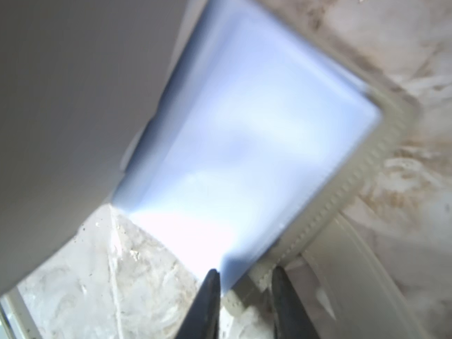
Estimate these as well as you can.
What three-part shift, in the hand's frame, reaches the strap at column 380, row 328?
Options: 1.9 inches to the right; 0.0 inches down; 0.6 inches back | 1.9 inches to the left; 0.0 inches down; 0.6 inches back
1.9 inches to the right; 0.0 inches down; 0.6 inches back
